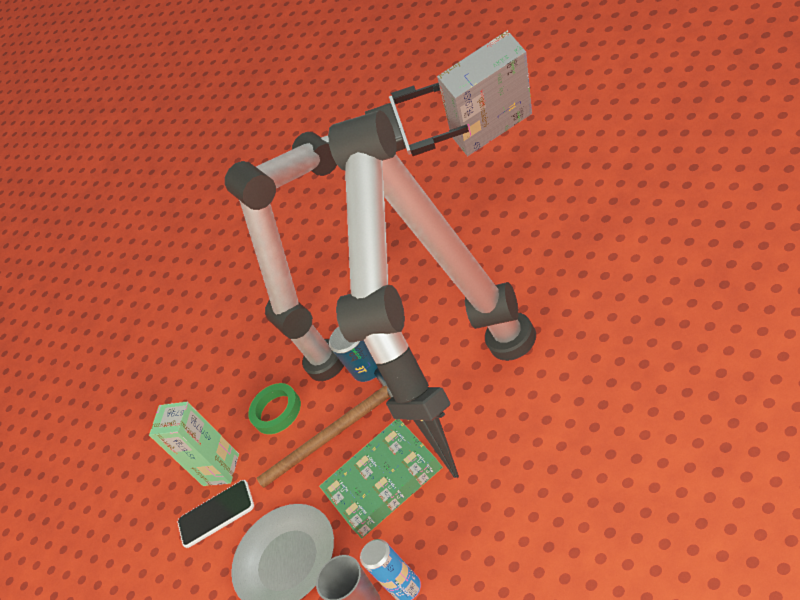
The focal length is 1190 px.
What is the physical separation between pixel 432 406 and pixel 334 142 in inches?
16.39

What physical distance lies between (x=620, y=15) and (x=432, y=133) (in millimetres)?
511

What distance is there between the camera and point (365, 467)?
218.5cm

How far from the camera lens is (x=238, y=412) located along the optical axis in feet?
8.103

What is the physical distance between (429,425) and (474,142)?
2.590ft

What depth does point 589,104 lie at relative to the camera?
2.598 meters

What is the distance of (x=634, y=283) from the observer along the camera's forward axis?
7.316 feet

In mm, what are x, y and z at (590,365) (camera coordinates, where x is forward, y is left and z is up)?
(2155, -346, -119)

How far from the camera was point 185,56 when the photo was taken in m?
3.494

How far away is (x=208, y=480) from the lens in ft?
7.738

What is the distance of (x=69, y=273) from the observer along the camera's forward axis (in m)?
3.052

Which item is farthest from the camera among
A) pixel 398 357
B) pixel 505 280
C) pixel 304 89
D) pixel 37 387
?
pixel 304 89

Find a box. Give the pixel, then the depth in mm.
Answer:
[487, 92], 2268 mm

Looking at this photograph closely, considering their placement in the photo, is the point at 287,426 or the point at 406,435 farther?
the point at 287,426

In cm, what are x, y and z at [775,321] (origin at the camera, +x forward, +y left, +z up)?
(204.4, -64.6, -3.7)

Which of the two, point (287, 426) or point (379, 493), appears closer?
point (379, 493)

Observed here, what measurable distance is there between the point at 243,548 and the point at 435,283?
2.177ft

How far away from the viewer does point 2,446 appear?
273.3 cm
